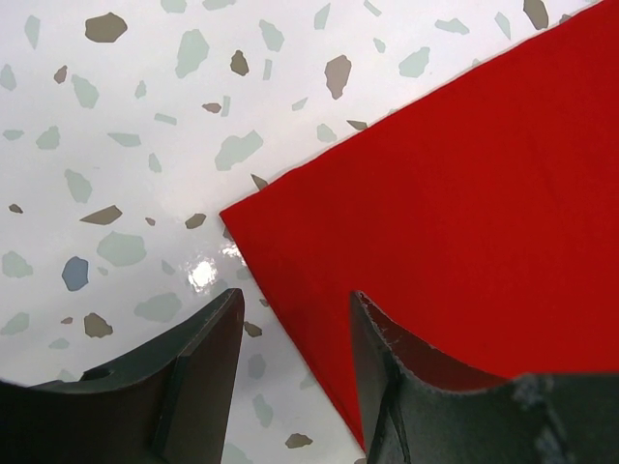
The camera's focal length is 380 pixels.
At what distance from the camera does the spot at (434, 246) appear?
0.193 meters.
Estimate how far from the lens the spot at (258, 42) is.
0.186 meters.
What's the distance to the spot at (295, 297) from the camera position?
0.185 meters.
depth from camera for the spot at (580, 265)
0.201 meters.
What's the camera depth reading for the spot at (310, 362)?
0.186 meters.
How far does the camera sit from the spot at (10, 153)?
0.172 meters.
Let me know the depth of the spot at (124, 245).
0.177 meters.
